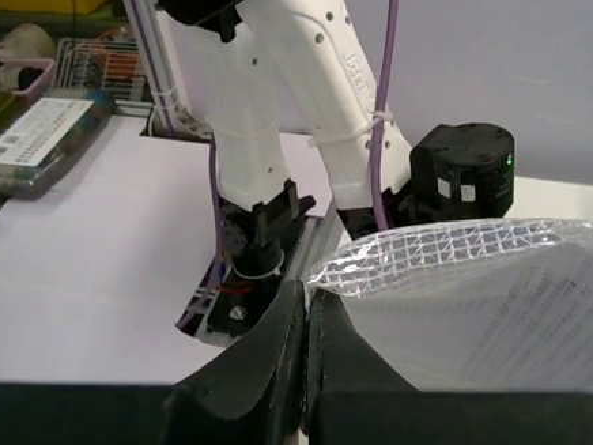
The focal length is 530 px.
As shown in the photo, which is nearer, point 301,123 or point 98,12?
point 301,123

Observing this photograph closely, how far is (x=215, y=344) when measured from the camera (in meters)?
0.614

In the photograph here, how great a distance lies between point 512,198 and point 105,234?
581 mm

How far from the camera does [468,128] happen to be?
37.7cm

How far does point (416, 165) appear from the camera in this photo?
387 millimetres

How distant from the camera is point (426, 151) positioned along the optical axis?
371 millimetres

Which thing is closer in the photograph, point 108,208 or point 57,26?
point 108,208

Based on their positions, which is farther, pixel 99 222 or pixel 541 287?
pixel 99 222

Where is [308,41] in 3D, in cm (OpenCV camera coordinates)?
(0.8, -12.5, 37.2)

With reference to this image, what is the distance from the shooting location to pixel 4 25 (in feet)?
10.051

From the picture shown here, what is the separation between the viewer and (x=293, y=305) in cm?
12.1

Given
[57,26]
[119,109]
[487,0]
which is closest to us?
[487,0]

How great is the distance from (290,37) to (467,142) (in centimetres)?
14.4

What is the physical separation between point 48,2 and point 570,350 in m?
3.431

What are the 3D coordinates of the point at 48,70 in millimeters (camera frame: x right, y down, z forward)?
(-1095, -673, 2439)

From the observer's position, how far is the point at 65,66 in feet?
8.384

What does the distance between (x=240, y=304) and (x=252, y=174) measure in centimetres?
18.0

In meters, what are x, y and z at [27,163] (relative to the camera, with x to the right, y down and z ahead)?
(-0.410, -0.089, 0.843)

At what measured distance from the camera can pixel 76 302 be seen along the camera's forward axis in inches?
26.83

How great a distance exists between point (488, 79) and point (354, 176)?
0.432m

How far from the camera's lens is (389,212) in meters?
0.418

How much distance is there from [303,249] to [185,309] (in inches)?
6.72

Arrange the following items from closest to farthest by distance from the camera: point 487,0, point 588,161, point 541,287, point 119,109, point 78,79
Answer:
1. point 541,287
2. point 487,0
3. point 588,161
4. point 119,109
5. point 78,79
